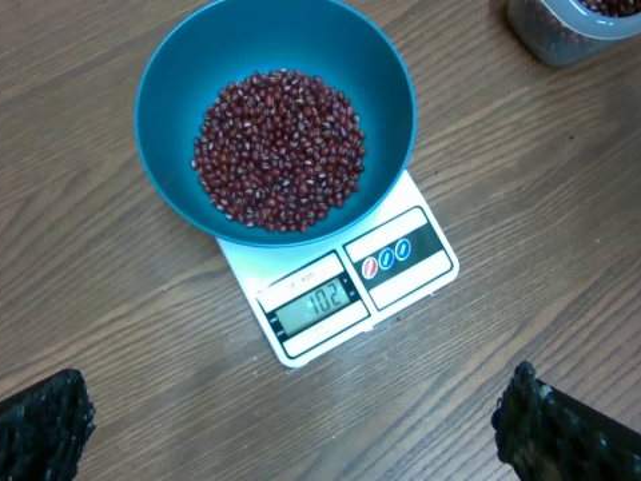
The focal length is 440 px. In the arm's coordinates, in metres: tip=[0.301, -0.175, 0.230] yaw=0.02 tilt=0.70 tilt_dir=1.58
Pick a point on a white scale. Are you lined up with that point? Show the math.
White scale: pixel (329, 286)
Where the gripper would land if lowered vertically: (296, 362)
Error right in the picture: about 0.023 m
Error up in the picture: about 0.055 m
Picture right, in the arm's axes = (cos(yaw), sin(yaw)) = (cos(0.02), sin(0.02)) = (1.000, 0.020)
Picture up, in the arm's axes = (-sin(yaw), cos(yaw)) = (-0.020, 1.000)
Move = error right * picture right + error up * picture up = 0.023 * (1.000, 0.020) + 0.055 * (-0.020, 1.000) = (0.022, 0.055) m
New position = tip + move = (0.301, -0.175) + (0.022, 0.055) = (0.323, -0.120) m
Distance to move = sqrt(0.022^2 + 0.055^2) = 0.059 m
Lined up (within 0.02 m)? 0.059 >= 0.02, so no
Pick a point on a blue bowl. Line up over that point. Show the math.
Blue bowl: pixel (245, 35)
Where the gripper would land if lowered vertically: (296, 362)
Error right in the picture: about -0.039 m
Error up in the picture: about 0.220 m
Picture right, in the arm's axes = (cos(yaw), sin(yaw)) = (cos(0.02), sin(0.02)) = (1.000, 0.020)
Picture up, in the arm's axes = (-sin(yaw), cos(yaw)) = (-0.020, 1.000)
Move = error right * picture right + error up * picture up = -0.039 * (1.000, 0.020) + 0.220 * (-0.020, 1.000) = (-0.043, 0.219) m
New position = tip + move = (0.301, -0.175) + (-0.043, 0.219) = (0.258, 0.044) m
Distance to move = sqrt((-0.043)^2 + 0.219^2) = 0.223 m
Already lined up (within 0.02 m)? 0.223 >= 0.02, so no
